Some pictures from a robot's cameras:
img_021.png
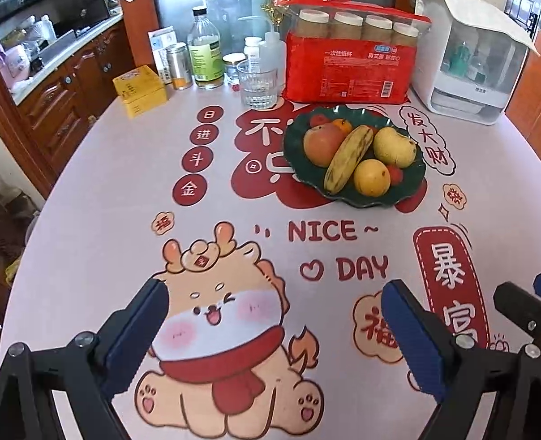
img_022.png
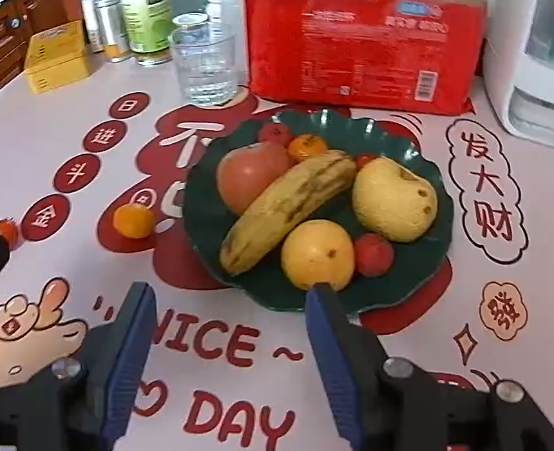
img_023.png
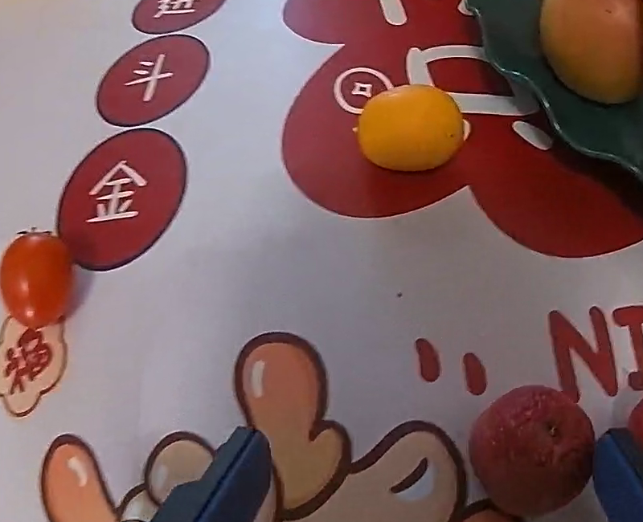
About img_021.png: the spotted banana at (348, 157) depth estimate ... 14 in
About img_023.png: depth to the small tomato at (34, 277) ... 5 in
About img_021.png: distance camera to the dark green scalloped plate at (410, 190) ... 15 in
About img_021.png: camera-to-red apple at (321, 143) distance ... 15 in
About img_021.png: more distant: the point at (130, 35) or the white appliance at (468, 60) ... the point at (130, 35)
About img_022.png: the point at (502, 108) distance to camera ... 16 in
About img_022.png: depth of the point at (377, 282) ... 12 in
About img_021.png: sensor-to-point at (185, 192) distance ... 16 in
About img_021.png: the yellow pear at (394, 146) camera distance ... 15 in
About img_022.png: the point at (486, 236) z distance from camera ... 13 in
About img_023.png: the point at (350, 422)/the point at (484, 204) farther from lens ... the point at (484, 204)
